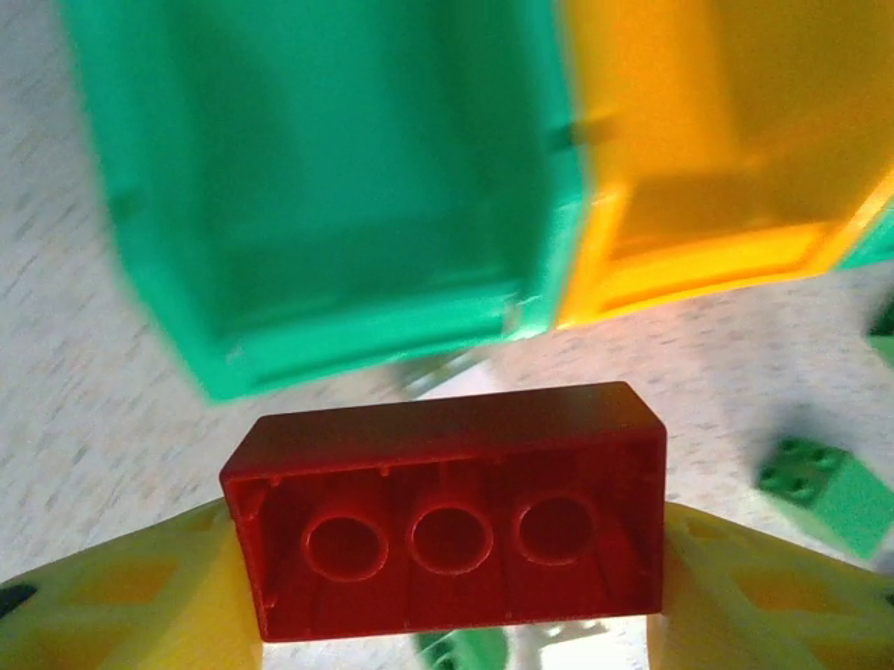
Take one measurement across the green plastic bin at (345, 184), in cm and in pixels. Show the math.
Real span ≈ 11.6 cm
Edge pixels: (109, 205), (570, 131)
Apparent span = √((570 - 109)² + (205 - 131)²) = 467 px
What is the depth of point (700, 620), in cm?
6.8
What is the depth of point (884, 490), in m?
0.227
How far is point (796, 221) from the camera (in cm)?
21.5
